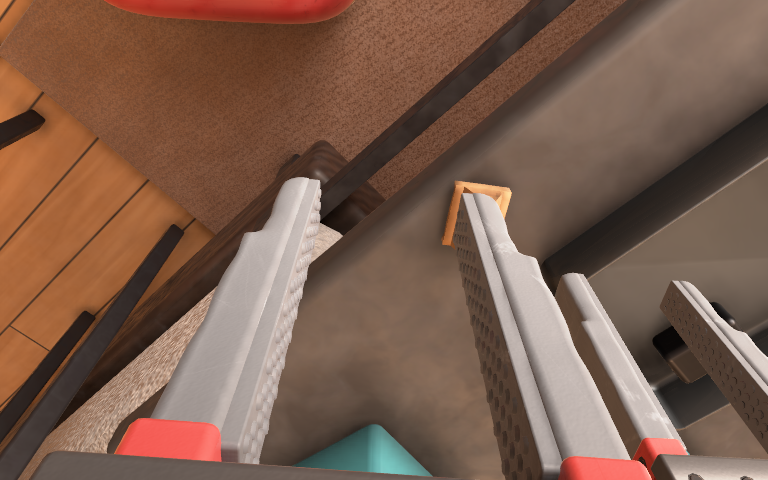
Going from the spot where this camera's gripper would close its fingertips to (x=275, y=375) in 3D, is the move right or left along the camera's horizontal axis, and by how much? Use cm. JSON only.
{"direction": "left", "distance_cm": 2.2}

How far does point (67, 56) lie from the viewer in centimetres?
104.1

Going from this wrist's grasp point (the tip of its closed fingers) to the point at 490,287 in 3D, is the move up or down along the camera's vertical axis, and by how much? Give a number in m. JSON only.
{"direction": "down", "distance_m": 0.020}

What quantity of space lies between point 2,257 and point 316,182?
4.673 feet

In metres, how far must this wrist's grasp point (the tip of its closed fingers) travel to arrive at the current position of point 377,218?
0.24

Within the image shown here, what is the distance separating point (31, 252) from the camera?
49.87 inches

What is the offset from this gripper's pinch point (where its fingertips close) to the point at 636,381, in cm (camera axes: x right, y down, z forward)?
(9.0, 6.1, 2.6)

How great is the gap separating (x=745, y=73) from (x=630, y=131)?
7.7cm

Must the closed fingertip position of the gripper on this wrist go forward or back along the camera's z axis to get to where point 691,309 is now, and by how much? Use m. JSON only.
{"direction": "forward", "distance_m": 0.074}

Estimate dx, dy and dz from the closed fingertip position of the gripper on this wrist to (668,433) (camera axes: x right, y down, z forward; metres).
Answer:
(0.091, 0.072, 0.006)

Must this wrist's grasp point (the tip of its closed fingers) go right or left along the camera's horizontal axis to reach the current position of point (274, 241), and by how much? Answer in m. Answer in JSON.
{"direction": "left", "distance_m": 0.027}

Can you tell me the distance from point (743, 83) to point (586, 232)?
13.8 cm

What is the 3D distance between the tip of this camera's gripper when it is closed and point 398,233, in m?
0.23

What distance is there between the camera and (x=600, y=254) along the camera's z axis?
0.37 meters

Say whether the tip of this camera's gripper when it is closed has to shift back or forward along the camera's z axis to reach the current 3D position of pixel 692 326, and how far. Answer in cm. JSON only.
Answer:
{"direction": "forward", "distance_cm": 7.1}

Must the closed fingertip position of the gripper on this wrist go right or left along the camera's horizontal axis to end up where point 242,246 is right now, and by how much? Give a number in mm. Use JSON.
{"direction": "left", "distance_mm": 34}

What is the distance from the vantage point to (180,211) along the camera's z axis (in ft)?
4.01

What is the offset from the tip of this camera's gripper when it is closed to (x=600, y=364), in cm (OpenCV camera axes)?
(8.1, 5.7, 3.5)

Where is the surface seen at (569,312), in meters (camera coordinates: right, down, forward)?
(0.084, 0.033, 0.242)

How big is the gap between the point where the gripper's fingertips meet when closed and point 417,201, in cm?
22.6
